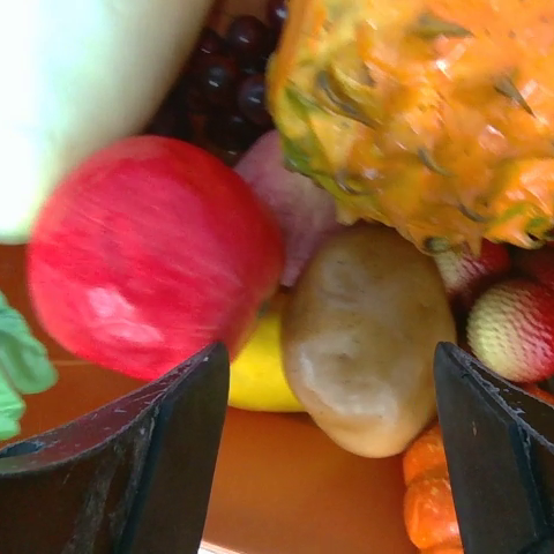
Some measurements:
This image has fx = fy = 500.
Prompt: Someone ordered these by distance from the lens, farthest first: the round yellow toy fruit seen at column 260, row 392, then the red apple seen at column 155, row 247. Is that wrong or correct?
a. wrong b. correct
Response: b

Prompt: If sunlight bounced off a mirror at the round yellow toy fruit seen at column 260, row 392 and landed on the red apple, which way in the frame would the reflected light travel, right or left?
a. left b. right
Response: a

Prompt: Suppose the red apple is slid to the right in the camera's view while the gripper stays still. Relative to the gripper, is the red apple moving away from it or toward it?
a. away from it b. toward it
Response: b

Prompt: Scrolling through this picture from its upper end, which of the red apple or the round yellow toy fruit seen at column 260, row 392 do you come across first?
a. the red apple b. the round yellow toy fruit
Response: a

